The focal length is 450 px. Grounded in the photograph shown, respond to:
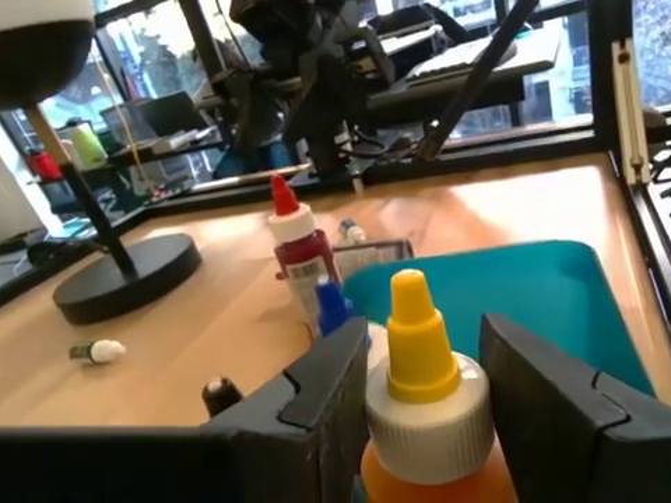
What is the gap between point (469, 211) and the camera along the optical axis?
1.470 ft

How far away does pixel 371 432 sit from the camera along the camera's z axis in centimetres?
9.2

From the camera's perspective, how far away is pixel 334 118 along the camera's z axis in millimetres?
422

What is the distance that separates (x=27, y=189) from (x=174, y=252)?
16.638ft

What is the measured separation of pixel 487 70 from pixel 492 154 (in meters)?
0.097

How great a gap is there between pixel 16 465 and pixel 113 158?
2663 millimetres

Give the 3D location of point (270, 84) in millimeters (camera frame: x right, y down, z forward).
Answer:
(-60, -157, 435)

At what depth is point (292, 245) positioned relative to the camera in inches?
11.32

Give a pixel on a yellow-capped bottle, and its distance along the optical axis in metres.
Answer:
(421, 398), 0.087 metres

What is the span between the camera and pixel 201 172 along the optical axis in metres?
3.808

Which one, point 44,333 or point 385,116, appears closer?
point 44,333

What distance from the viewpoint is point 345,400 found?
7.1cm

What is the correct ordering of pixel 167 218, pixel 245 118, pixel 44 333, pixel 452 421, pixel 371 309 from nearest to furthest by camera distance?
1. pixel 452 421
2. pixel 371 309
3. pixel 245 118
4. pixel 44 333
5. pixel 167 218

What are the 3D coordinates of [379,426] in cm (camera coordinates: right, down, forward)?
(0.9, 3.5, 8.8)

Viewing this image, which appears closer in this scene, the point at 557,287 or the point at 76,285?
the point at 557,287

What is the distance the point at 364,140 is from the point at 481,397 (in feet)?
2.036

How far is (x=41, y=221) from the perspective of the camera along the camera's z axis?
483.0cm

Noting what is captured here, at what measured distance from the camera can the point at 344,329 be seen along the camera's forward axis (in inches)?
3.75
